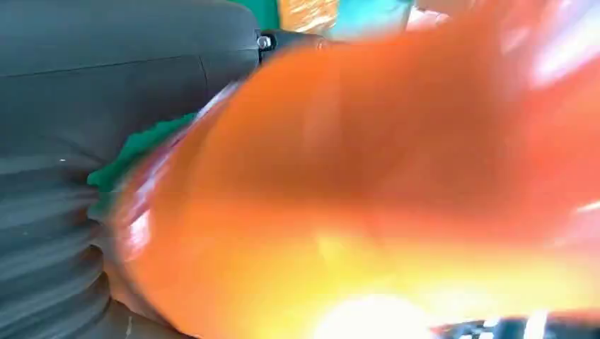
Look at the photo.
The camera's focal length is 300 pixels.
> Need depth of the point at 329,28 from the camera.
~43.2 cm
